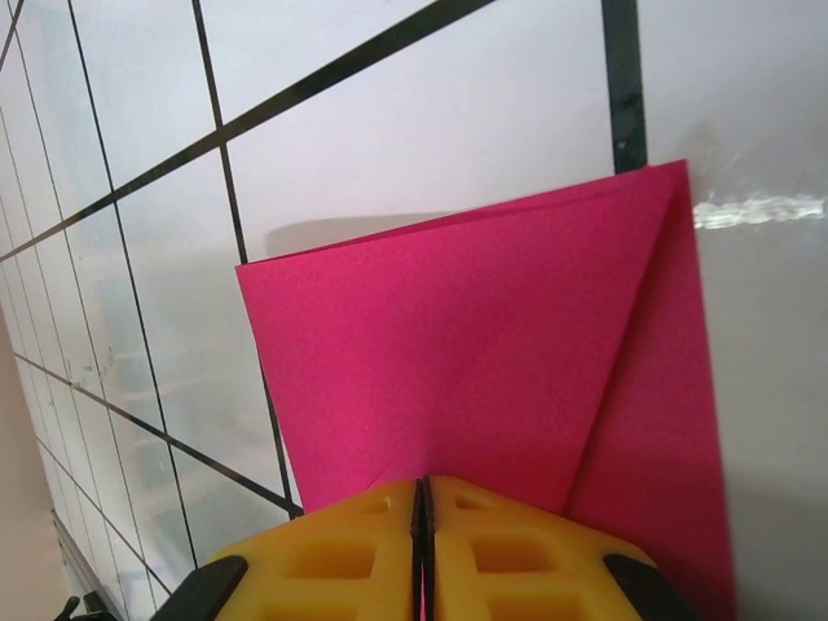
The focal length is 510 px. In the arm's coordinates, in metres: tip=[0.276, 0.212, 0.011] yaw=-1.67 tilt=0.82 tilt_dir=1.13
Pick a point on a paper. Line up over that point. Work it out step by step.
Paper: at (512, 348)
Where the gripper would land: (437, 497)
Gap right in the picture ≈ 0.018 m
Gap up in the picture ≈ 0.033 m
Picture right, in the arm's axes = (cos(yaw), sin(yaw)) = (cos(-1.67), sin(-1.67)) = (-0.099, -0.995)
Picture up, in the arm's axes = (-sin(yaw), cos(yaw)) = (0.995, -0.099)
Move = gap right × picture right + gap up × picture up = 0.018 × (-0.099, -0.995) + 0.033 × (0.995, -0.099) = (0.031, -0.021) m
Target = tip + move = (0.276, 0.212) + (0.031, -0.021) = (0.307, 0.191) m
Length of the move = √(0.031² + (-0.021)²) = 0.037 m
Lined up before the move (within 0.02 m)? 0.037 ≥ 0.02, so no
